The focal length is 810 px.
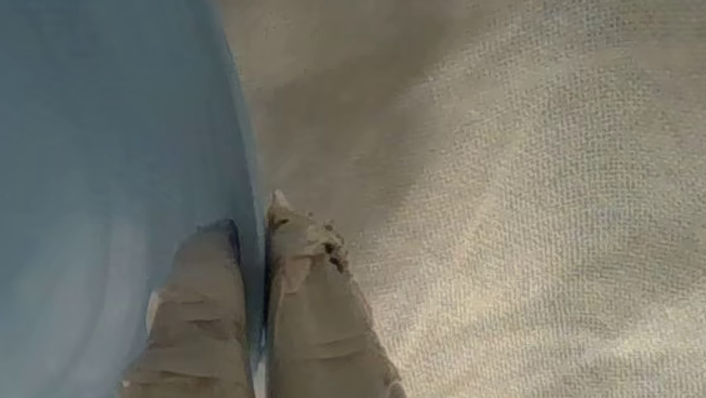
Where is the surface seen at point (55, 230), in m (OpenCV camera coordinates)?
(-0.069, 0.007, 0.180)

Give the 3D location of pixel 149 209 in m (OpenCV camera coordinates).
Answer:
(-0.044, 0.002, 0.169)

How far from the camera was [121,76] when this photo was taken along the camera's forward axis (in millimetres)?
160

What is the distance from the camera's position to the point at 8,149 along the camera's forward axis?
0.583 ft

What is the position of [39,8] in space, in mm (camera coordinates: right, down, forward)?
(-65, -40, 163)

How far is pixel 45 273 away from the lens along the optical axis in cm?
18.3

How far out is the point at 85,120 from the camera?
16.9 centimetres

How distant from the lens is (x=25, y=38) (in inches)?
6.59

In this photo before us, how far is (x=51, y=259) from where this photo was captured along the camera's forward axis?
182mm

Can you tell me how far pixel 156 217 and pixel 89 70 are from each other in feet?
0.110

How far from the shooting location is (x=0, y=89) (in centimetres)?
17.4

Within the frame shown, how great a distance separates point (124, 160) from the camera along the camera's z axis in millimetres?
169

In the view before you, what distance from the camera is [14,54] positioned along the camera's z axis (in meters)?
0.170
